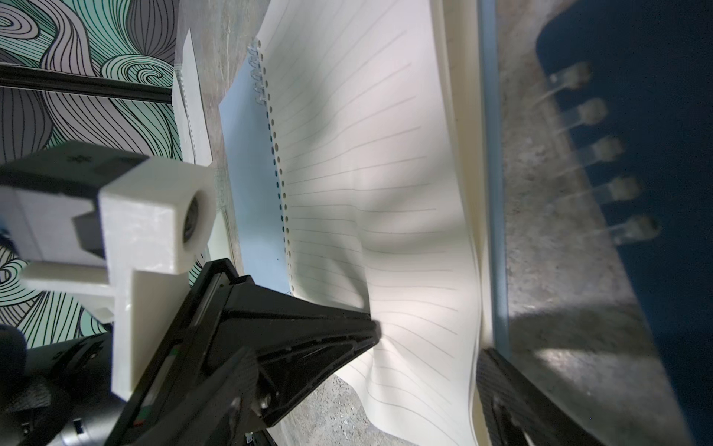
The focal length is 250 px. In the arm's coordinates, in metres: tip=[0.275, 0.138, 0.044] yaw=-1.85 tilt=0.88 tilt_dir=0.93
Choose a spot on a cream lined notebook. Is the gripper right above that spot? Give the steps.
Cream lined notebook: pixel (384, 211)
Where the gripper would land: (428, 319)
Offset right in the picture ≈ -0.025 m
Offset up in the picture ≈ 0.048 m
Picture right, in the arm's axes = (cos(yaw), sin(yaw)) = (cos(-1.85), sin(-1.85)) = (-0.276, -0.961)
Picture up, in the arm's axes = (-sin(yaw), cos(yaw)) = (0.961, -0.276)
Move = offset right × picture right + offset up × picture up = -0.025 × (-0.276, -0.961) + 0.048 × (0.961, -0.276) = (0.053, 0.011) m
Target = tip + move = (0.275, 0.138) + (0.053, 0.011) = (0.328, 0.149) m
Length of the move = √(0.053² + 0.011²) = 0.054 m
Lined up (within 0.02 m)? 0.054 ≥ 0.02, so no
